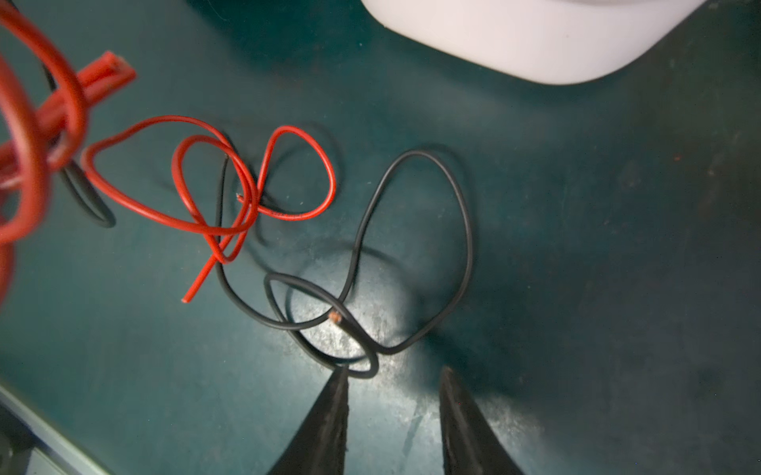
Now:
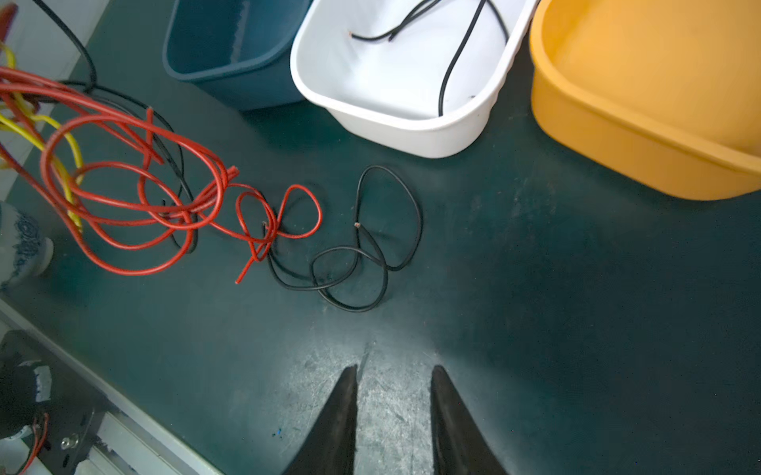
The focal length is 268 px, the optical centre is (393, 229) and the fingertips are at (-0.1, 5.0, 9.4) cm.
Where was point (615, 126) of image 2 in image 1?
out of view
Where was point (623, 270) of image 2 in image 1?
out of view
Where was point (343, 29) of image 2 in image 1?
out of view
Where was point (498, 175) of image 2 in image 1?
[681, 122]
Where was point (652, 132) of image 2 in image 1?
out of view
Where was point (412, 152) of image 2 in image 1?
[506, 70]
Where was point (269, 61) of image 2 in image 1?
out of view
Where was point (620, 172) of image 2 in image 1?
out of view
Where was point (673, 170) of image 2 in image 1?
out of view
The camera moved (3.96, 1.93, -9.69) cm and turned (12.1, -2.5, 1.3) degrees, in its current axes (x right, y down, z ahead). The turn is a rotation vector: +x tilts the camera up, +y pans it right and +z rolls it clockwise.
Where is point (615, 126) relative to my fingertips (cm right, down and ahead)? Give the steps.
Same point in image 1: out of view, so can't triangulate
Depth ≈ 14.3 cm
Right of the camera ≈ 11.9 cm
Down from the camera ≈ -5.2 cm
Offset = (right, down, depth) - fingertips = (11.9, -5.2, 14.3) - (-0.1, 5.0, 9.4) = (12.0, -10.2, 4.9) cm
Would the fingertips close on that exact spot? no
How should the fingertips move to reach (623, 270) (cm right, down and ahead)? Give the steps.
Same point in image 1: out of view, so can't triangulate
Depth ≈ 17.1 cm
Right of the camera = (x - centre x) * depth / focal length = (623 - 393) * 17.1 / 268 = 14.7 cm
Down from the camera = (y - centre y) * depth / focal length = (270 - 229) * 17.1 / 268 = 2.6 cm
Offset = (right, down, depth) - fingertips = (14.7, 2.6, 17.1) - (-0.1, 5.0, 9.4) = (14.8, -2.4, 7.7) cm
Would the fingertips close on that exact spot? no
